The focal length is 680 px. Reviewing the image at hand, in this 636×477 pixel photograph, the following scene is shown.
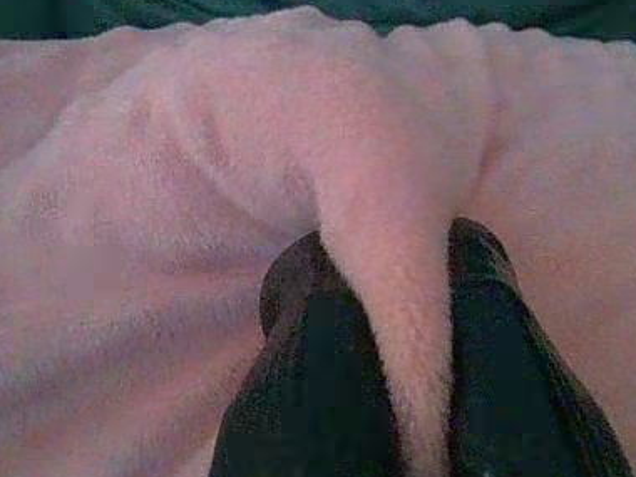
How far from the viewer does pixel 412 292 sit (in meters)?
0.068

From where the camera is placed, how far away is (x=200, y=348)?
0.101 meters

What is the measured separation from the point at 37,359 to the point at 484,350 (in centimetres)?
6.4

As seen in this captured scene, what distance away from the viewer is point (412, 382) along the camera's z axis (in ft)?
0.209

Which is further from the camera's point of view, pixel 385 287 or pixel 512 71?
pixel 512 71

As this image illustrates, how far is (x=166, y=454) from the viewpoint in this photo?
9.1 cm

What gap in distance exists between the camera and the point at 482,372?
0.204 ft

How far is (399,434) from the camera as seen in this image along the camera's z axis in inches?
2.45

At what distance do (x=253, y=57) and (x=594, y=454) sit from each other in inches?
2.75

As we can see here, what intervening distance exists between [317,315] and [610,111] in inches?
4.59

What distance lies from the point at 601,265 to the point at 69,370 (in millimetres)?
87

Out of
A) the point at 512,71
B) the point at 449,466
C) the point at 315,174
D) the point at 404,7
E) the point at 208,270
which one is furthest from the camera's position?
the point at 404,7

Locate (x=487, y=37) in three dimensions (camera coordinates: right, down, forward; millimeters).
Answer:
(43, -51, 168)

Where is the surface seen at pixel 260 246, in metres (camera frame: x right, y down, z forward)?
(-0.008, 0.001, 0.100)

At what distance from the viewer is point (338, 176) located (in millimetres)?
79

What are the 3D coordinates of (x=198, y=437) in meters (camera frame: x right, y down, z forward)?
(-0.016, 0.027, 0.092)

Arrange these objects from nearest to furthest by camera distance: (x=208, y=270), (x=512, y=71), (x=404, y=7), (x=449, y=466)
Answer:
(x=449, y=466)
(x=208, y=270)
(x=512, y=71)
(x=404, y=7)

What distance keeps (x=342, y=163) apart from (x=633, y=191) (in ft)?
0.259

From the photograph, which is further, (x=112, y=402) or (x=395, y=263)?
(x=112, y=402)

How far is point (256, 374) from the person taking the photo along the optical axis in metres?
0.065

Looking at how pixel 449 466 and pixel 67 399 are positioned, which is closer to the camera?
pixel 449 466

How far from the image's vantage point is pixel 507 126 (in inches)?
5.53

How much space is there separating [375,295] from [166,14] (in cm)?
49.1
